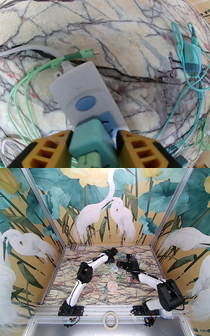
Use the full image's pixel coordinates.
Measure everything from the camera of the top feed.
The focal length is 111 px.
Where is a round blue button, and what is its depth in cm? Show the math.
Location: (85, 103)
Edges: (76, 108), (95, 98)
Size in pixels = √((95 − 76)² + (108 − 98)²) = 21 px
Real size ≈ 2.1 cm
Depth = focal length × real size ÷ size in pixels = 111 × 2.1 ÷ 21 = 11.1 cm
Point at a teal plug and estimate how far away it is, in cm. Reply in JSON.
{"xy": [91, 139], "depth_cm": 6.6}
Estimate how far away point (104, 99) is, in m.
0.102
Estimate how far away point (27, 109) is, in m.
0.128
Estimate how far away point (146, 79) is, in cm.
13.8
